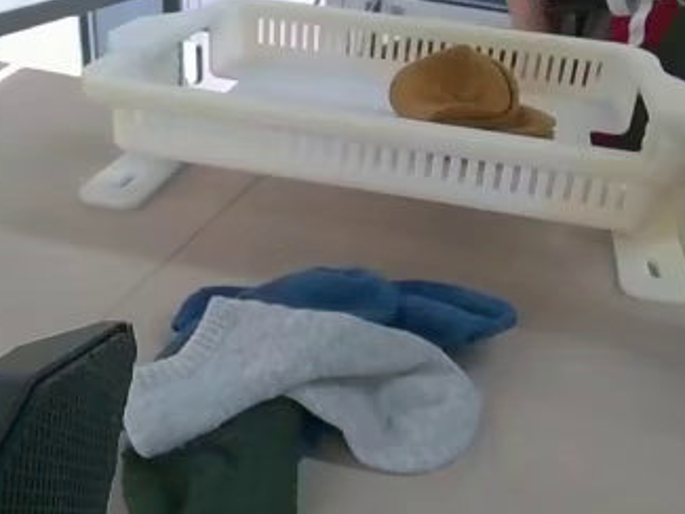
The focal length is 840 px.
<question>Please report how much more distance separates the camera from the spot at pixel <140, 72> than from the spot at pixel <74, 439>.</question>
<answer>46.4 centimeters</answer>
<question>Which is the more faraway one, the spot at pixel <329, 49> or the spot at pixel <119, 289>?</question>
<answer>The spot at pixel <329, 49></answer>
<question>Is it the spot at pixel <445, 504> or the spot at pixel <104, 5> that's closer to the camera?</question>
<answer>The spot at pixel <445, 504></answer>
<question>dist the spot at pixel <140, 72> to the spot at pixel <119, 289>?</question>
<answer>15.9 centimeters</answer>
